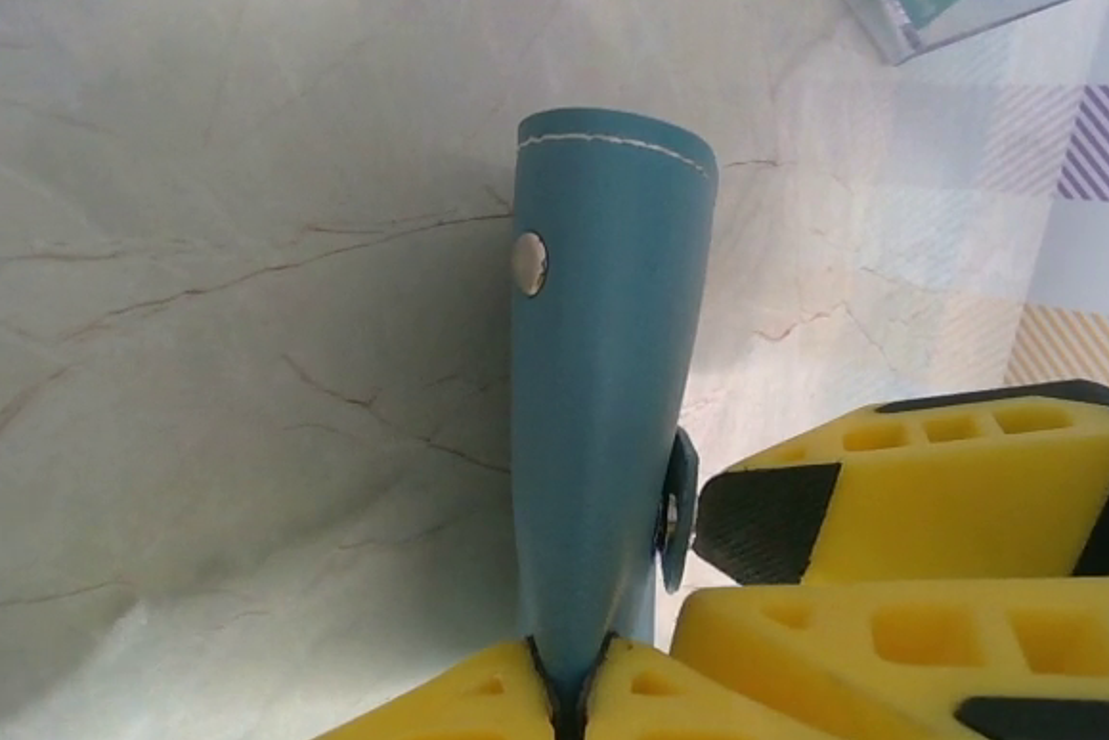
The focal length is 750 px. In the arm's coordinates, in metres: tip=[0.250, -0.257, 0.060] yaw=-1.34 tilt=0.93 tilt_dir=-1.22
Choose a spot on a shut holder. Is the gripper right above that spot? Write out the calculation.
Shut holder: at (605, 327)
Spot straight below the gripper: (353, 576)
Gap right in the picture ≈ 0.003 m
Gap up in the picture ≈ 0.045 m
Picture right, in the arm's axes = (cos(yaw), sin(yaw)) = (cos(-1.34), sin(-1.34)) = (0.229, -0.973)
Picture up, in the arm's axes = (-sin(yaw), cos(yaw)) = (0.973, 0.229)
Move = gap right × picture right + gap up × picture up = 0.003 × (0.229, -0.973) + 0.045 × (0.973, 0.229) = (0.044, 0.007) m
Goal = tip + move = (0.250, -0.257) + (0.044, 0.007) = (0.294, -0.250) m
Distance to move = √(0.044² + 0.007²) = 0.045 m
Lined up (within 0.02 m)? 0.045 ≥ 0.02, so no
